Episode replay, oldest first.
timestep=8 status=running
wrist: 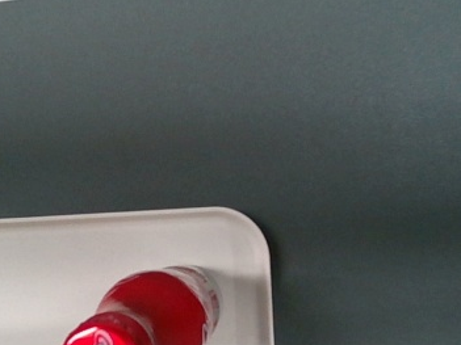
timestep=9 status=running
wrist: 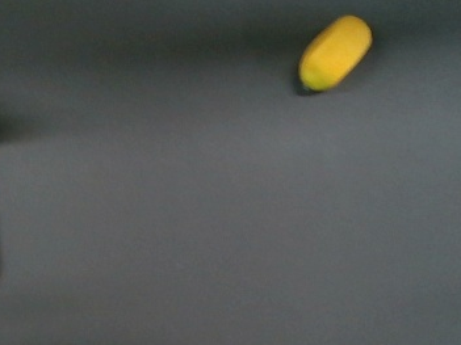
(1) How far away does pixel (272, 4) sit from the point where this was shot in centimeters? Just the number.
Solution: 56.8
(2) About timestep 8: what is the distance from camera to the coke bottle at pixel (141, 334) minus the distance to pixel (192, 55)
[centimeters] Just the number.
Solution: -19.9
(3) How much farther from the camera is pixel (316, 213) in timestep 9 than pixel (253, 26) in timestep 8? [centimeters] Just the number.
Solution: 22.0
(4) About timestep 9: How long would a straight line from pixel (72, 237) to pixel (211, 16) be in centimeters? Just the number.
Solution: 28.5
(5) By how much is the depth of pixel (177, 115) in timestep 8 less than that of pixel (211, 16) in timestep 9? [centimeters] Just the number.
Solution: 20.8
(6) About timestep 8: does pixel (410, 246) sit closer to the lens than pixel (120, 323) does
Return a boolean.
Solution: False
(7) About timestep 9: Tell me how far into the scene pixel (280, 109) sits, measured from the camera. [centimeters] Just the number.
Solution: 57.2
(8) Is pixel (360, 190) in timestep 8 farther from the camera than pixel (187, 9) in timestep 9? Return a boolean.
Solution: False
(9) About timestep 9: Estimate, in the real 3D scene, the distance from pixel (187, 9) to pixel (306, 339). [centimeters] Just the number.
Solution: 39.3
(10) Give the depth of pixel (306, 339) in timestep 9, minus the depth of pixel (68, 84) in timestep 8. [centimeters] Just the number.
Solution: 22.7
